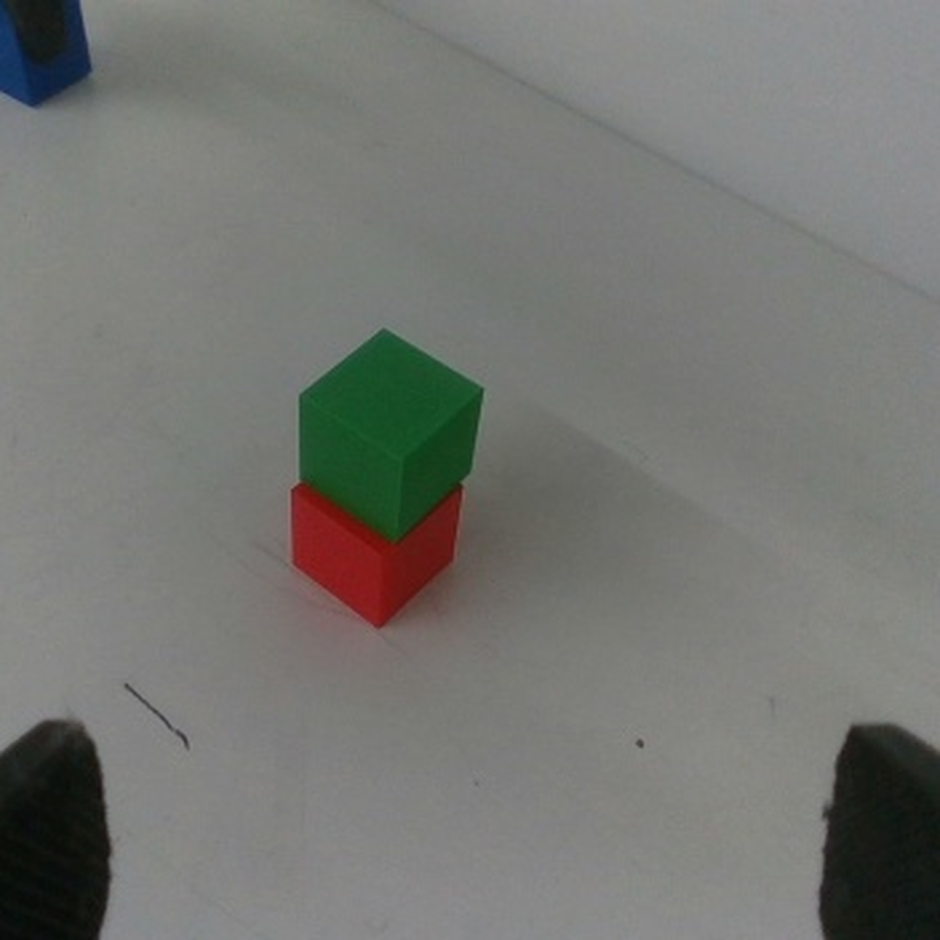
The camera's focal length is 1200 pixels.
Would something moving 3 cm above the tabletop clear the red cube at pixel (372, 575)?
No.
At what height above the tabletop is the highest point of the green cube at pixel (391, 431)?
10.9 cm.
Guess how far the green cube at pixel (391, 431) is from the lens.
42.4 cm.
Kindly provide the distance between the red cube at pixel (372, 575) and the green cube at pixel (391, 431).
7.5 cm.
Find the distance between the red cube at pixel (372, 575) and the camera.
47.5 cm.
